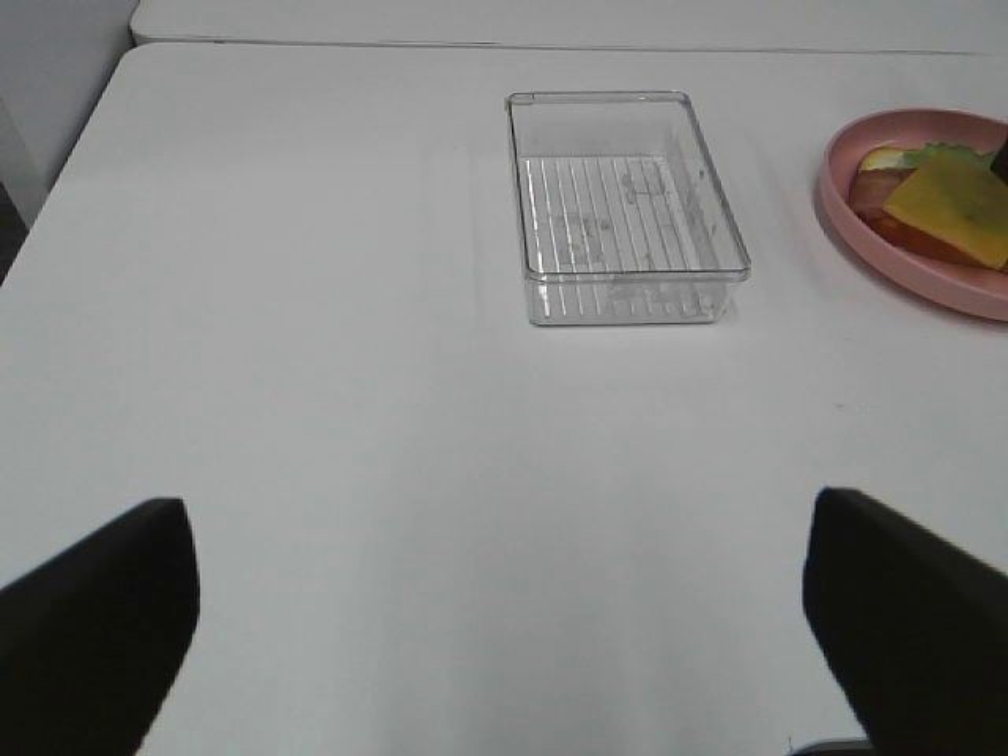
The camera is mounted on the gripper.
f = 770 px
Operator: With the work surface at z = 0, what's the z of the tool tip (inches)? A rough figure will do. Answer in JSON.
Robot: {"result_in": 10}
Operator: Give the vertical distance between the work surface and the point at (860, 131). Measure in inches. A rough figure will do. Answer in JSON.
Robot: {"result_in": 1}
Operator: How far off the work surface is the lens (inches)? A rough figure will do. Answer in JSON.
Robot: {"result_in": 14}
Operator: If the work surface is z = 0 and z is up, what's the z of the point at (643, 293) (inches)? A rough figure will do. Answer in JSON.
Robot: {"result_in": 1}
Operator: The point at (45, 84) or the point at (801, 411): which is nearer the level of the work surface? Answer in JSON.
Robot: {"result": "point at (801, 411)"}
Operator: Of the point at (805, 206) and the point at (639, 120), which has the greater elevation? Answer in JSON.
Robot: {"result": "point at (639, 120)"}
